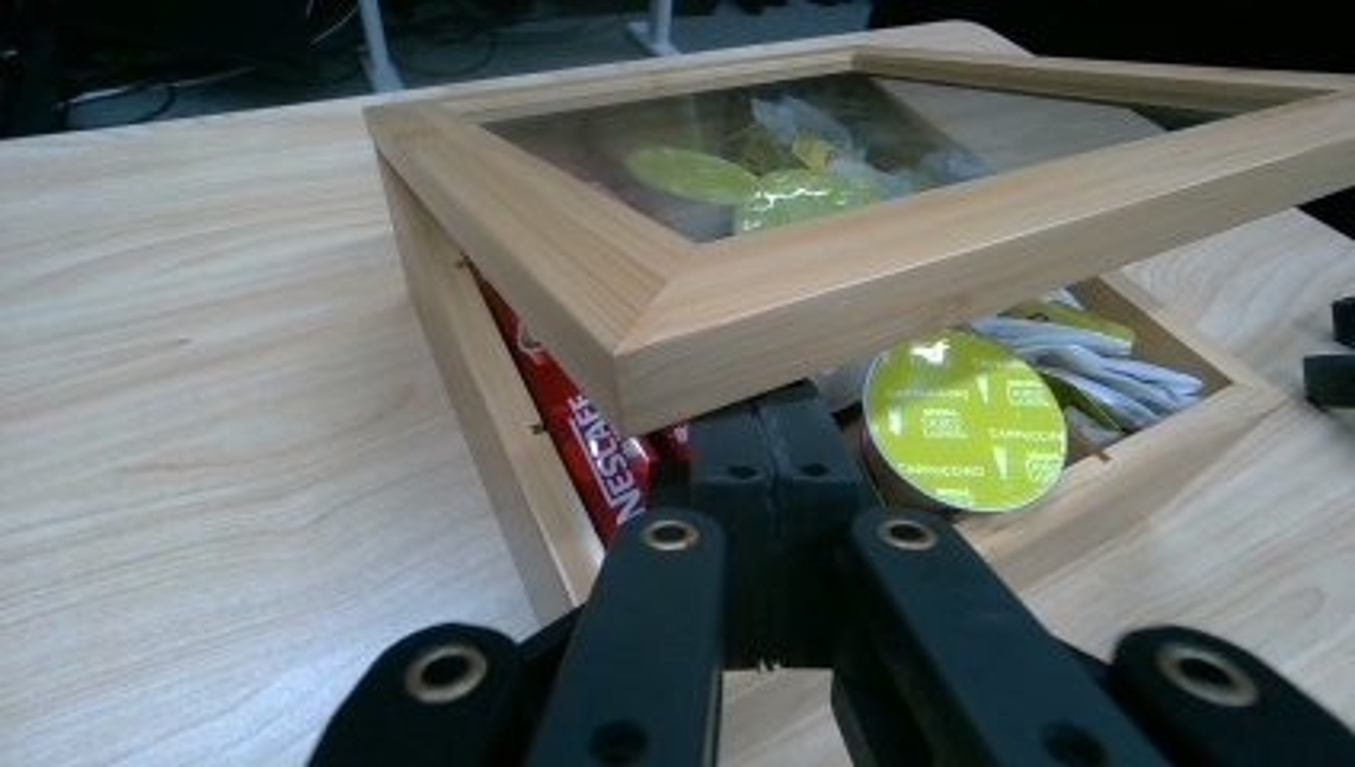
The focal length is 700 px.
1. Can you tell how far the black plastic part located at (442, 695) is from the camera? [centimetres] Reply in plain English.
The distance between the camera and the black plastic part located at (442, 695) comes out to 6.6 cm.
